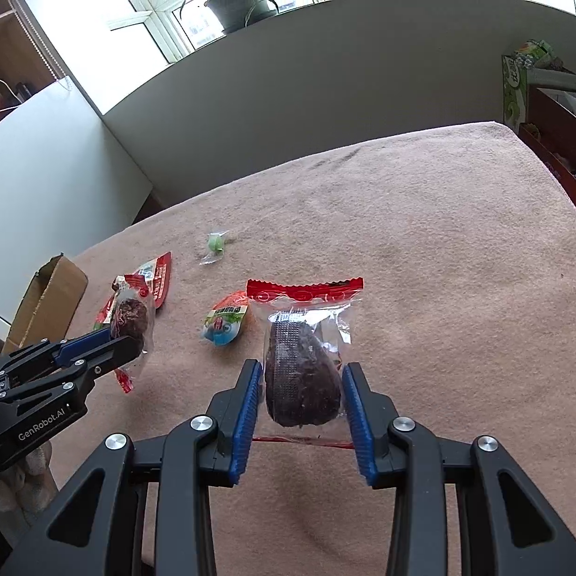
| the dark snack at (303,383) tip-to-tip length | 4.0 cm |
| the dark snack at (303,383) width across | 2.7 cm |
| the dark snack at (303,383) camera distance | 10.1 cm |
